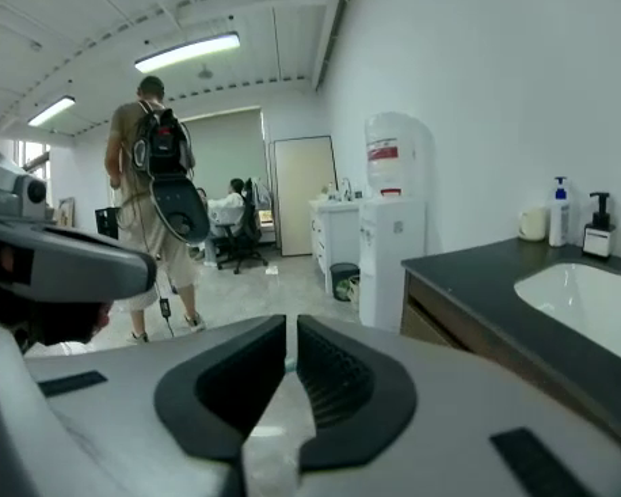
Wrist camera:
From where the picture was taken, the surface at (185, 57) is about 4 feet away.
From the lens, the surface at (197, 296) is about 7 feet away.
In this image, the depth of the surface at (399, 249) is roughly 4 feet.
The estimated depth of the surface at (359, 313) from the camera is 5 feet.
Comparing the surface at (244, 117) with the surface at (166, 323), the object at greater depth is the surface at (244, 117).
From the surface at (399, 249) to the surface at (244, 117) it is 12 feet.
